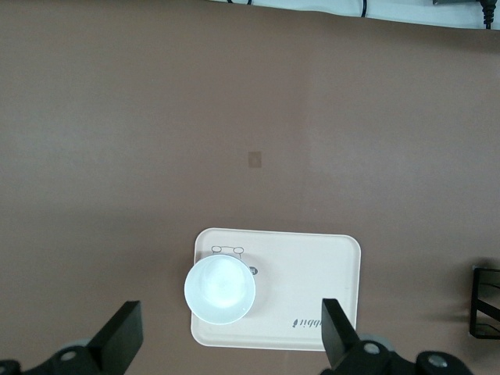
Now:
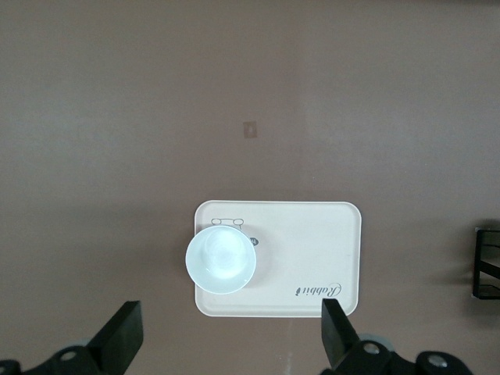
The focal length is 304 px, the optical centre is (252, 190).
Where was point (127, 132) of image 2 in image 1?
[132, 156]
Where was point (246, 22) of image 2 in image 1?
[256, 55]
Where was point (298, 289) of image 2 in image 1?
[296, 321]
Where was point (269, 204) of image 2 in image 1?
[270, 234]
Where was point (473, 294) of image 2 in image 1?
[470, 332]
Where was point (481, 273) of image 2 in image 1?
[478, 311]
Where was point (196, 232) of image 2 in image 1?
[196, 259]
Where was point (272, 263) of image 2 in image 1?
[270, 293]
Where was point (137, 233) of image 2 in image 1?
[135, 257]
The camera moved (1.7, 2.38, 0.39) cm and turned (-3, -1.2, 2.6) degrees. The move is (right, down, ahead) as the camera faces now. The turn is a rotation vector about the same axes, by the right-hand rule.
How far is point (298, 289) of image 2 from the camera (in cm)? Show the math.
Same point in image 1: (296, 321)
Lens distortion: small
With the camera's turn undone = (296, 321) rotated by (3, 1.2, -2.6) degrees = (307, 301)
Parallax in y = 301 − 289 = 12 px
Pixels from centre = 301 − 190 = 111 px
Depth = (focal length × move down − pixels from centre × move ahead) ÷ parallax = (304 × 2.38 − 111 × 0.39) ÷ 12 = (723.52 − 43.29) ÷ 12 = 680.23 ÷ 12 = 56.7 cm
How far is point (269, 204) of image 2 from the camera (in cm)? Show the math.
Same point in image 1: (270, 234)
Lens distortion: small
With the camera's turn undone = (270, 234) rotated by (3, 1.2, -2.6) degrees = (278, 217)
Parallax in y = 217 − 204 = 13 px
Pixels from centre = 217 − 190 = 27 px
Depth = (focal length × move down − pixels from centre × move ahead) ÷ parallax = (304 × 2.38 − 27 × 0.39) ÷ 13 = (723.52 − 10.53) ÷ 13 = 712.99 ÷ 13 = 54.8 cm
